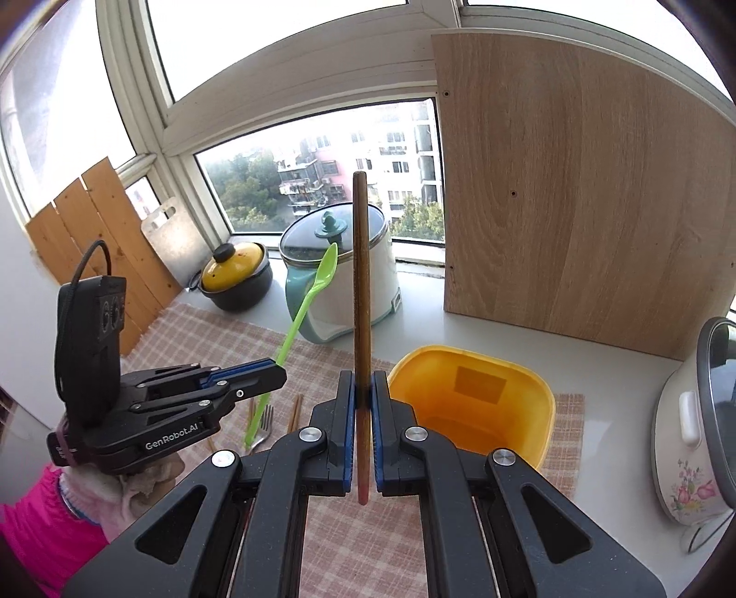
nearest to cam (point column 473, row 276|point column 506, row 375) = Point column 506, row 375.
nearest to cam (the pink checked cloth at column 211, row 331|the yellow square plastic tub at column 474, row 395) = The yellow square plastic tub.
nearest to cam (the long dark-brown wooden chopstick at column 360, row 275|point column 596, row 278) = The long dark-brown wooden chopstick at column 360, row 275.
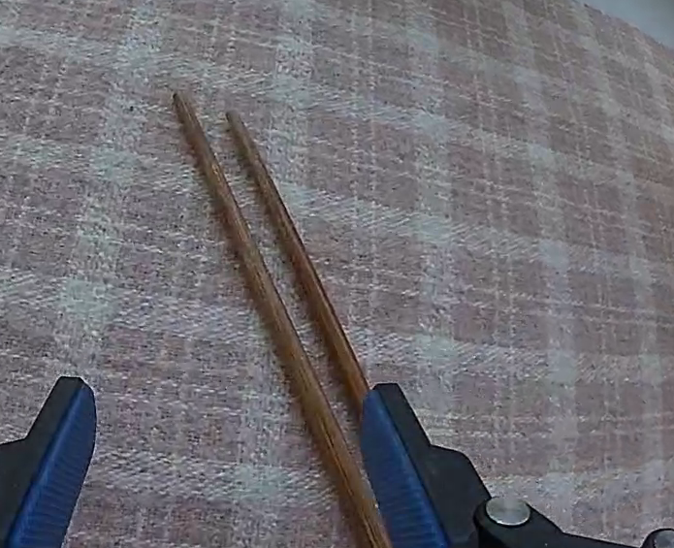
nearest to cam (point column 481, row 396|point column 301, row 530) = Point column 301, row 530.
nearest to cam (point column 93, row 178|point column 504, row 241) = Point column 93, row 178.
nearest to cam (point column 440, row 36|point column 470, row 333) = Point column 470, row 333.
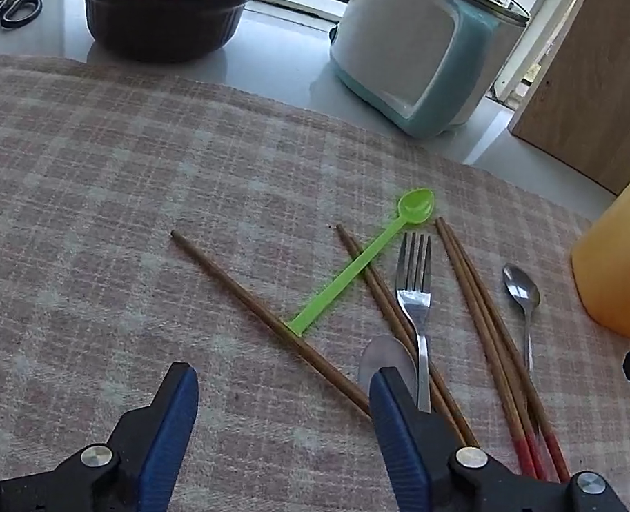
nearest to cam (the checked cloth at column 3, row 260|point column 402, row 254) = The checked cloth at column 3, row 260.
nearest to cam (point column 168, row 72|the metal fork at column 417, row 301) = The metal fork at column 417, row 301.
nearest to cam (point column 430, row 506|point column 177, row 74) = Point column 430, row 506.
